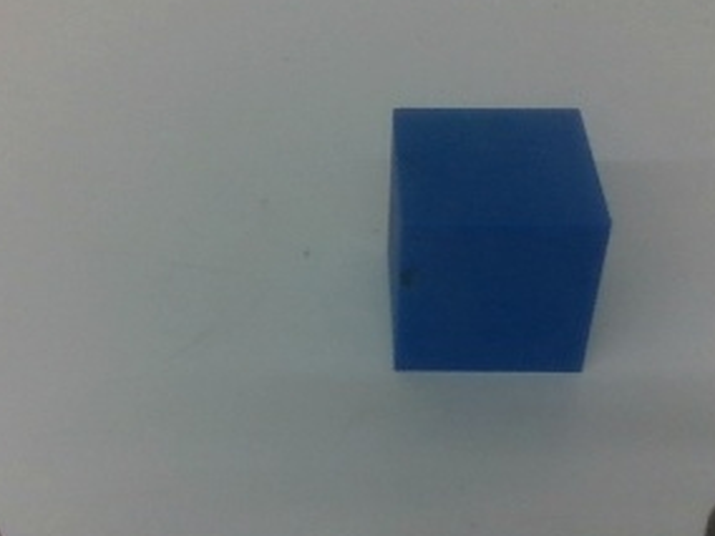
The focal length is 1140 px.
**Question:** Placing a thin print of this photo face down on a lightbox and looking down through the paper, which side would the blue cube seen at <499, 212> appear on: left or right?
**Answer:** left

**Question:** To set a cup down as far from the blue cube seen at <499, 212> as possible, which side of the image should it go on, left or right?
**Answer:** left

